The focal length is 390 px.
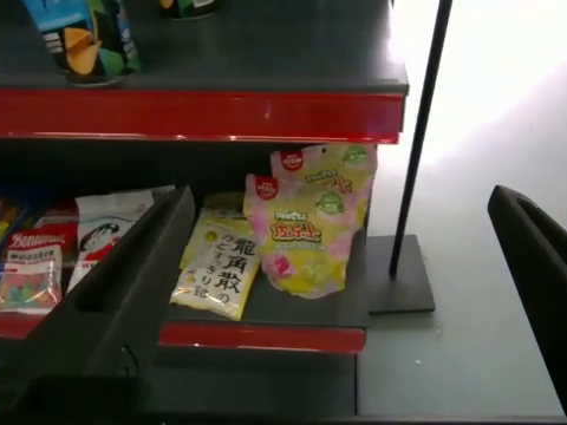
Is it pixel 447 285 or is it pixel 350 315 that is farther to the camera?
pixel 447 285

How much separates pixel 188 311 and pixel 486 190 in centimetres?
129.4

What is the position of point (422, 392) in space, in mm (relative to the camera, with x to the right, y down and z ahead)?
(378, 489, 1022)

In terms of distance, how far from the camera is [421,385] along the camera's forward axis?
1.03 metres

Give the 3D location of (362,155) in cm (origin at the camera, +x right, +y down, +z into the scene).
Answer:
(12.8, -9.2, 61.6)

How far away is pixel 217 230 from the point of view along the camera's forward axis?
0.73 m

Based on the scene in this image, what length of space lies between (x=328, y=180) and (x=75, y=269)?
47.5 centimetres

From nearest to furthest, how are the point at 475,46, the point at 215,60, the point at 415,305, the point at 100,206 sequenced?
the point at 215,60 < the point at 100,206 < the point at 415,305 < the point at 475,46

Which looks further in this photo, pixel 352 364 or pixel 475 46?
pixel 475 46

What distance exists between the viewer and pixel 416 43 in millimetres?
2280

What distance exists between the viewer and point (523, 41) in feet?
7.01

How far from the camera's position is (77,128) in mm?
352

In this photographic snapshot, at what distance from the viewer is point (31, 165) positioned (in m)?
0.84

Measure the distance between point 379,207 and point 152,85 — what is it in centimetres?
123.3

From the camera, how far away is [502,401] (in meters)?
0.99

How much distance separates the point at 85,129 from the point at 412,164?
0.74m

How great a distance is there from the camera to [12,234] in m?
0.78
